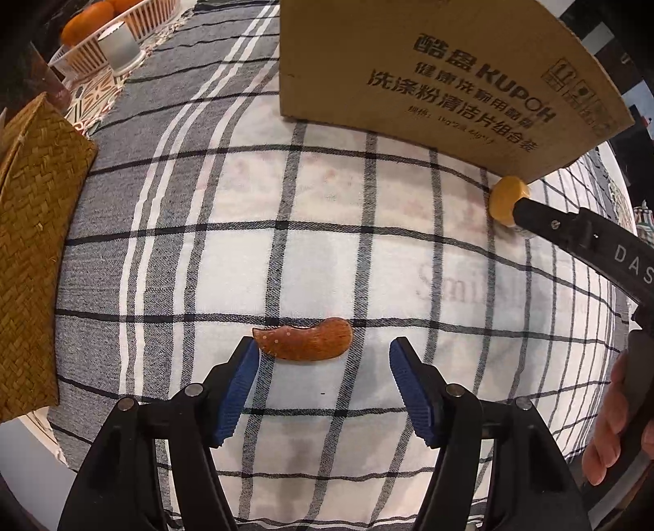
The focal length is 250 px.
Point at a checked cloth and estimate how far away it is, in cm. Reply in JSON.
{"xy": [327, 253], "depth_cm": 15.0}
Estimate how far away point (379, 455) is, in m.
0.14
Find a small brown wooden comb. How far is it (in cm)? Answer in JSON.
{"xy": [304, 340], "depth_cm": 13.3}
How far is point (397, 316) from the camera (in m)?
0.15
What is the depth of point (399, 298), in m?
0.15
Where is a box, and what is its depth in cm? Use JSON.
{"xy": [429, 74], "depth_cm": 9.4}
